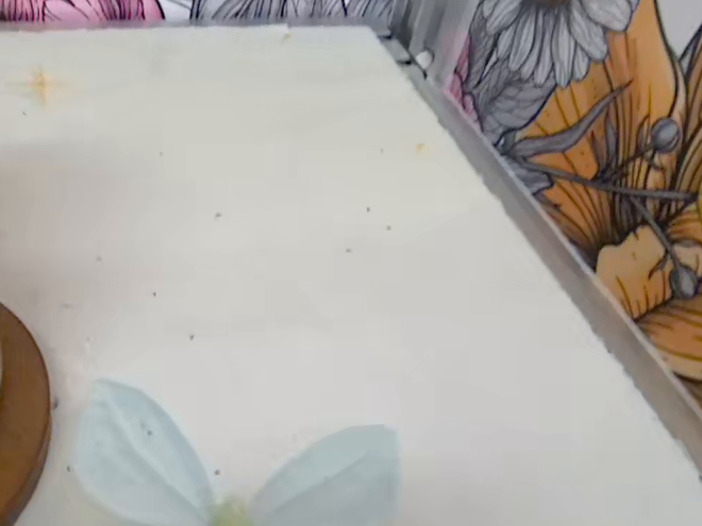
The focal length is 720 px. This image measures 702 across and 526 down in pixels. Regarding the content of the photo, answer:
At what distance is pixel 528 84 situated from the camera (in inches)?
17.73

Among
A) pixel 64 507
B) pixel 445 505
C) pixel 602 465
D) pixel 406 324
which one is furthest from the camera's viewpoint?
pixel 406 324

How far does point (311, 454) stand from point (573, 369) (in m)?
0.11

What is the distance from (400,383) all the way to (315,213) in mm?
87

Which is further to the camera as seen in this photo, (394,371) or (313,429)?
(394,371)

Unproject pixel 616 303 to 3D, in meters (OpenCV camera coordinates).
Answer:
(0.130, 0.021, 0.402)

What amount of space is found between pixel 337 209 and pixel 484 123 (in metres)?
0.20

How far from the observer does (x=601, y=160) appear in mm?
406

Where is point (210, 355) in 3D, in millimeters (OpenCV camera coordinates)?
(-52, 31, 248)

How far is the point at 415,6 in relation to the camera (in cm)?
49.4

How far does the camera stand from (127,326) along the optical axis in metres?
0.25

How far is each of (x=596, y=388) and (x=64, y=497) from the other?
19.5 centimetres

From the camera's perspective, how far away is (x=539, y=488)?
9.80 inches

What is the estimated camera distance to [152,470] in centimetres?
21.1

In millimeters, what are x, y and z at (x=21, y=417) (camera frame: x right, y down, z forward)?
(-99, 44, 198)

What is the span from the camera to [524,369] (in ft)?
0.93

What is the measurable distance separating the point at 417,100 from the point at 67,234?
211mm

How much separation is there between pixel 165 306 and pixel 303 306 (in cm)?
5.3

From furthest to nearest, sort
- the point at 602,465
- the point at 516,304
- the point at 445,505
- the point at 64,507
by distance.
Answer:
the point at 516,304, the point at 602,465, the point at 445,505, the point at 64,507

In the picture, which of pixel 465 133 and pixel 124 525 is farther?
pixel 465 133

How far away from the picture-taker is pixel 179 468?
215 mm

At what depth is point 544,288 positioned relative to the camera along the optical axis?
1.047ft

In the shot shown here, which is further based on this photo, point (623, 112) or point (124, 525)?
point (623, 112)
